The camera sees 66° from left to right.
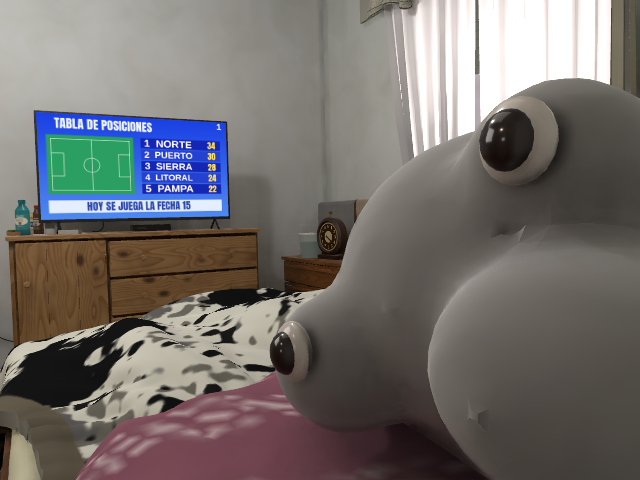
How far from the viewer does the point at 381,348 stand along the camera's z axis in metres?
0.252

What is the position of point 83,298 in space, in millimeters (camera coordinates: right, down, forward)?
(-1236, 306, 2594)

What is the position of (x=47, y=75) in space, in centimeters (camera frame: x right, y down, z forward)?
(-161.1, -97.3, 293.6)

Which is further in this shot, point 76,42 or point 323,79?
point 323,79

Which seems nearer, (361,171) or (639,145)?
(639,145)

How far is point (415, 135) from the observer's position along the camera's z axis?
2.860 m

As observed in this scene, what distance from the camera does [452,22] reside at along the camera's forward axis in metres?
2.584

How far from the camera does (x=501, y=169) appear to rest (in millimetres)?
189

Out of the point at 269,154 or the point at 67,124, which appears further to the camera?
the point at 269,154

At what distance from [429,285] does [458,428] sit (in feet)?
0.266

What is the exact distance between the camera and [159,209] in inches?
115.52

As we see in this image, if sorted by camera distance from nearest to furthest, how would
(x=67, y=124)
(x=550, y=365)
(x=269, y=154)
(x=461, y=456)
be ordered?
(x=550, y=365) → (x=461, y=456) → (x=67, y=124) → (x=269, y=154)

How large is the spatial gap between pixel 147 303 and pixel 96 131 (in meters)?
1.006

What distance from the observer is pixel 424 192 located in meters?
0.248

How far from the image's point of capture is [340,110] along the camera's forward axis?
12.193ft

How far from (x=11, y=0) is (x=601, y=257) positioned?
139.11 inches

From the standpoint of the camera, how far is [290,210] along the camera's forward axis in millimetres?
3778

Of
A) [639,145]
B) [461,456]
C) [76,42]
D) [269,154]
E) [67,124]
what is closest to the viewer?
[639,145]

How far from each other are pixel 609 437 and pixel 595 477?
11mm

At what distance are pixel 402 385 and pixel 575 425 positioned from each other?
13.1cm

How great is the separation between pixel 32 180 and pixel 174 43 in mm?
1261

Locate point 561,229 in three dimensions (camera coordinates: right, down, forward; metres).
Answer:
(0.088, -0.004, 0.180)

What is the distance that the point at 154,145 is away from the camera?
291.2cm
